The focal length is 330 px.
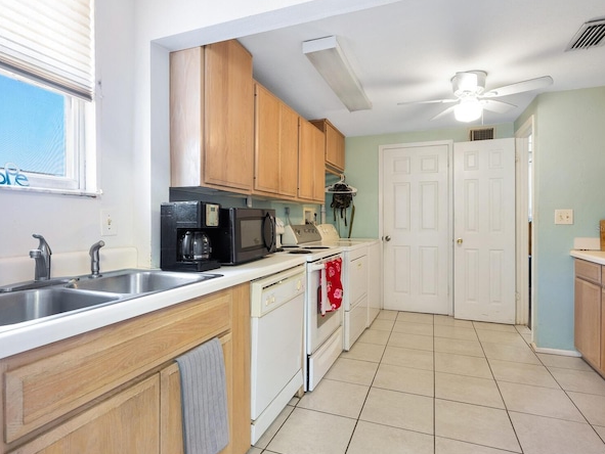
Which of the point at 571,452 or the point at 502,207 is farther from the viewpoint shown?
the point at 502,207

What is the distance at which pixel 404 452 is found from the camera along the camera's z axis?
1.63 metres

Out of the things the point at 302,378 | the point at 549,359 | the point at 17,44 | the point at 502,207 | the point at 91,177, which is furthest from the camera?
the point at 502,207

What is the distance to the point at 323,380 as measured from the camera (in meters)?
2.38

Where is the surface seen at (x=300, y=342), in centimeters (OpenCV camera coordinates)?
(-1, 73, 211)

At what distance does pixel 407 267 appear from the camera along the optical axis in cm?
420

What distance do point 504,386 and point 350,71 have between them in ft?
8.11

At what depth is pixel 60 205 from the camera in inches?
56.7

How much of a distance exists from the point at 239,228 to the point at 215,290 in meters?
0.56

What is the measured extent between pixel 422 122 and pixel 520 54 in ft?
5.14

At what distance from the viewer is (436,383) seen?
2.31 metres

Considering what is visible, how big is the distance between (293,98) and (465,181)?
7.38 ft

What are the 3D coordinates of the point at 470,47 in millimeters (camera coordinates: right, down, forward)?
(1077, -1151, 2109)

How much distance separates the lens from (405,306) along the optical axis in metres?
4.20

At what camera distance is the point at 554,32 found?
193 cm

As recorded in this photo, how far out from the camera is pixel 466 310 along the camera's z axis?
3.84 metres

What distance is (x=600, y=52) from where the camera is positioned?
217 centimetres

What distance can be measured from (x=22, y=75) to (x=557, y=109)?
3.66m

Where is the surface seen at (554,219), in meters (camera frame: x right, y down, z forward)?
(2.20, -0.07, 2.85)

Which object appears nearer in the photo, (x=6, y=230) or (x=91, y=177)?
(x=6, y=230)

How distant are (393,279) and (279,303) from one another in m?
2.80

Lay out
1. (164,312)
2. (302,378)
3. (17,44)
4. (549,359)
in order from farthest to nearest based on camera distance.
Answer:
(549,359), (302,378), (17,44), (164,312)

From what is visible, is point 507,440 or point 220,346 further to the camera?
point 507,440
